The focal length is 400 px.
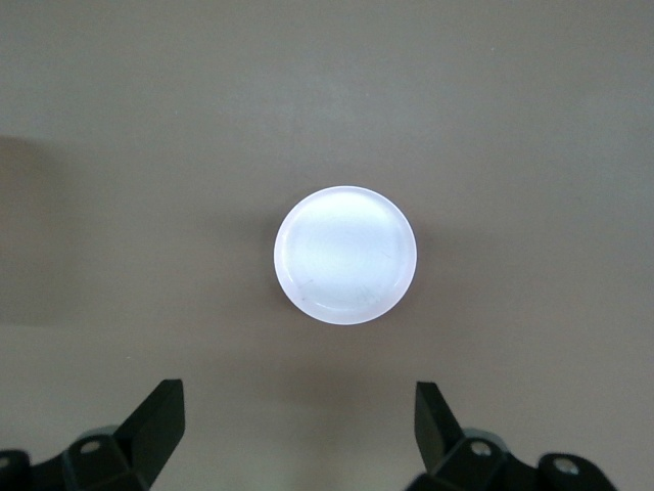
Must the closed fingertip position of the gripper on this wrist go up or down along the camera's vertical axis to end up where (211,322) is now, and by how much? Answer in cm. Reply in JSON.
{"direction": "down", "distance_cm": 4.6}

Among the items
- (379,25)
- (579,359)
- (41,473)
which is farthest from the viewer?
(579,359)

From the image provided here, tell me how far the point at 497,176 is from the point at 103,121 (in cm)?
50.5

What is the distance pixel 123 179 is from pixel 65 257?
0.453 ft

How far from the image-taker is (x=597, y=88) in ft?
1.574

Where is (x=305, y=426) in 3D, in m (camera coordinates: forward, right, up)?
(0.581, -0.036, -0.264)

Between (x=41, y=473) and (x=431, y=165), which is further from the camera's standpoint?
(x=431, y=165)

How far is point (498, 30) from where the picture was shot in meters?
0.469

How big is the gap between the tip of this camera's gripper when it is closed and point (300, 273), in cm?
36.6

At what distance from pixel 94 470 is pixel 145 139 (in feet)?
1.576

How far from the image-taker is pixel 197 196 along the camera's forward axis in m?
0.515

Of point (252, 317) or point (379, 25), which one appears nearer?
point (379, 25)

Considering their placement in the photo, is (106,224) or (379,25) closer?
(379,25)

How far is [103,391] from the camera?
0.575 meters

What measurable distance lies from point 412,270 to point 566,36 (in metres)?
0.337

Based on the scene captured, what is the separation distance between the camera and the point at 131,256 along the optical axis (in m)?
0.533

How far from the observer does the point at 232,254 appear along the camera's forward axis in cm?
53.0

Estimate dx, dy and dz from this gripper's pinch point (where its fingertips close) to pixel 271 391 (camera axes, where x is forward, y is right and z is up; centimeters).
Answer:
(40.7, -7.4, -14.8)

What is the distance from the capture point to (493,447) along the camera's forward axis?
0.342 feet

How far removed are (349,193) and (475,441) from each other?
41.0cm

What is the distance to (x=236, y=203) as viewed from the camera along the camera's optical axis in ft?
1.693

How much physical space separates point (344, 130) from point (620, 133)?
1.134 ft

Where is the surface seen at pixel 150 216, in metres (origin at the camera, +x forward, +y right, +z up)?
(0.521, -0.237, 0.041)

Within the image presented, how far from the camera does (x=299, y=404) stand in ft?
1.883

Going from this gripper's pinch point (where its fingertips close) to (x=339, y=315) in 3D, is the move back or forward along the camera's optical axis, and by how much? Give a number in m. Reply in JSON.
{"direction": "forward", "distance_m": 0.371}

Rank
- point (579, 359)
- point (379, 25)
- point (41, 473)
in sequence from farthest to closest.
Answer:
point (579, 359) > point (379, 25) > point (41, 473)

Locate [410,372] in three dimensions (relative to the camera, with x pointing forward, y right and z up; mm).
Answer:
(561, 115, -178)
